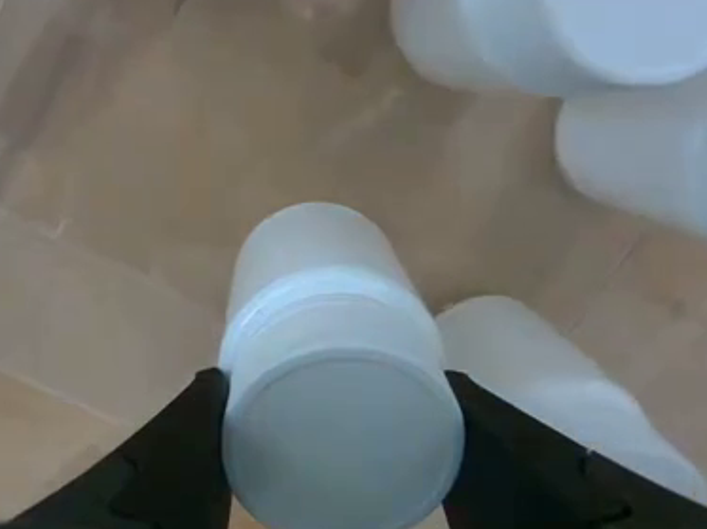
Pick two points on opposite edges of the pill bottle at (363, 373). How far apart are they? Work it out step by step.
Physical size: about 3.2 cm
Opposite edges: (230, 379), (443, 370)
Size in pixels = sqrt((443 - 230)^2 + (379 - 370)^2) = 213 px
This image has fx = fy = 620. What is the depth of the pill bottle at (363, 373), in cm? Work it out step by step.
Depth = focal length * physical size / size in pixels = 620 * 3.2 / 213 = 9.3 cm
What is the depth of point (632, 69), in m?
0.088
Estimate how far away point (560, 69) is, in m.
0.093
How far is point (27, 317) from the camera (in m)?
0.176
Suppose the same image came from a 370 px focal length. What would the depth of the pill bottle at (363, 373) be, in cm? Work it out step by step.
Depth = focal length * physical size / size in pixels = 370 * 3.2 / 213 = 5.6 cm
